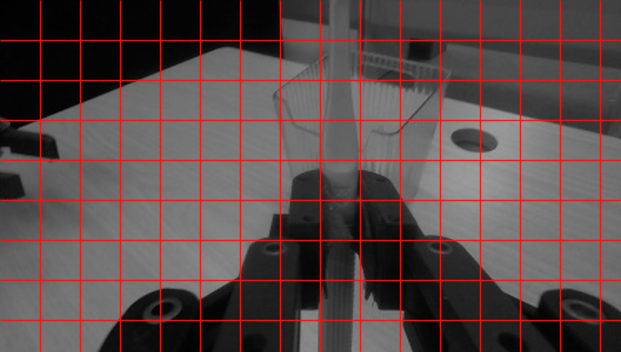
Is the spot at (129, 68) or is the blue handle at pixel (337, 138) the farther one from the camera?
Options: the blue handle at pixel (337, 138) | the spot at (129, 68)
the spot at (129, 68)
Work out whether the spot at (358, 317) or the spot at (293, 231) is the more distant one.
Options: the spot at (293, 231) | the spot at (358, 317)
the spot at (358, 317)
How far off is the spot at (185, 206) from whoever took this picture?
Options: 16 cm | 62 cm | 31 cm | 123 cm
31 cm
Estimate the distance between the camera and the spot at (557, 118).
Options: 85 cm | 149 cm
149 cm
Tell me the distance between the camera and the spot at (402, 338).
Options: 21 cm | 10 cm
21 cm
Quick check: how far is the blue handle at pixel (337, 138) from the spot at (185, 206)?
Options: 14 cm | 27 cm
27 cm
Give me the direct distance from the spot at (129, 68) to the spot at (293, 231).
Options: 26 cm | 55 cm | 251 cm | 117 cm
117 cm
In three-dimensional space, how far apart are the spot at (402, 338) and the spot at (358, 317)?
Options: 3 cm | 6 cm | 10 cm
3 cm
